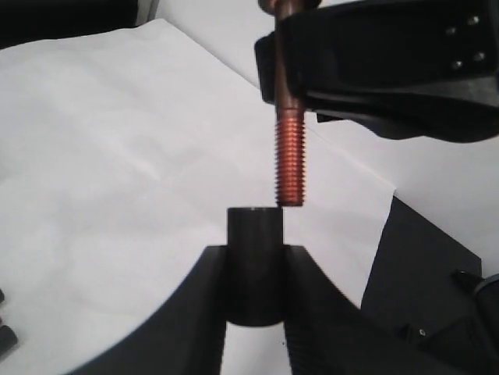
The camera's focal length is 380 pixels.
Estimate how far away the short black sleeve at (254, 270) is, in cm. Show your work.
Actual size: about 3.3 cm
Edge pixels: (254, 208), (254, 326)
Size in the image = 326 - 208 = 118 px
Depth = focal length * actual size / size in the image = 380 * 3.3 / 118 = 10.6 cm
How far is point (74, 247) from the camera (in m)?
0.367
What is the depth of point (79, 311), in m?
0.329
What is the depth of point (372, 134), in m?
0.664
